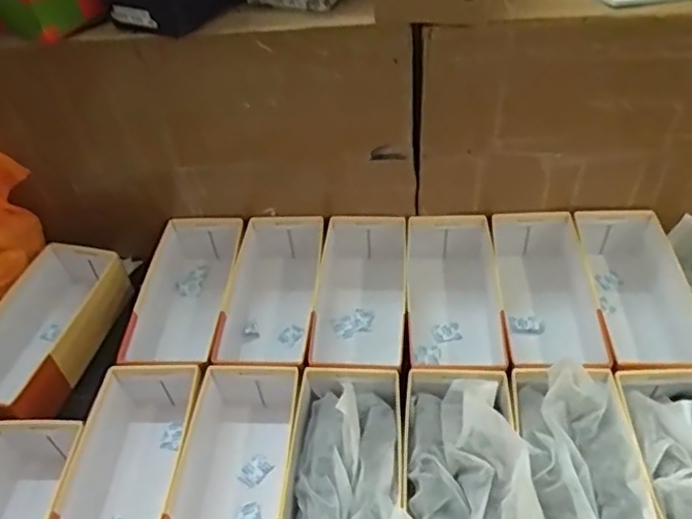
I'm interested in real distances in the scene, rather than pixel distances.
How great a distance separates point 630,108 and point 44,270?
90.8 centimetres

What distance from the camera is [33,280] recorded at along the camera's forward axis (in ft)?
3.211

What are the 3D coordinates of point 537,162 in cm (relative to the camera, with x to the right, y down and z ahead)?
(28.2, -14.2, 90.7)

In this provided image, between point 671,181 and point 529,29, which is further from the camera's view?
point 671,181

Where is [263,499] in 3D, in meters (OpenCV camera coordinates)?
(-0.103, 0.301, 0.774)

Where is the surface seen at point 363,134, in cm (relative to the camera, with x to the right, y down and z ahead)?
(2.6, -19.2, 95.0)

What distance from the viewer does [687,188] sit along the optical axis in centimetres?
91.9

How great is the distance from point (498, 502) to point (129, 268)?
75.8 centimetres

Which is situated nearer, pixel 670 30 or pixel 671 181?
pixel 670 30

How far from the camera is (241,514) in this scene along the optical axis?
75.8cm

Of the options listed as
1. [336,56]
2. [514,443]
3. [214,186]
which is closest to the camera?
[514,443]

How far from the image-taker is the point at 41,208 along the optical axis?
1.047 metres

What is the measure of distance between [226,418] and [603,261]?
640 mm

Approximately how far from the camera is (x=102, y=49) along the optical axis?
2.657 ft

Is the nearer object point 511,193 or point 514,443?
point 514,443

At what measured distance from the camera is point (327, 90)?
0.835m

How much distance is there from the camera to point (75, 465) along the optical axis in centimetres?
77.1

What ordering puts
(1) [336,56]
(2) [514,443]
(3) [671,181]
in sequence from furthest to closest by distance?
(3) [671,181] → (1) [336,56] → (2) [514,443]

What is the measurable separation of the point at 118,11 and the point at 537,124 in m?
0.594

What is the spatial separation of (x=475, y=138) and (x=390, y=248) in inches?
9.29

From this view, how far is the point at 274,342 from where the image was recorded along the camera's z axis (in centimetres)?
95.7

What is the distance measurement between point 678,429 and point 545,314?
0.280 meters

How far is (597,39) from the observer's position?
0.743 meters
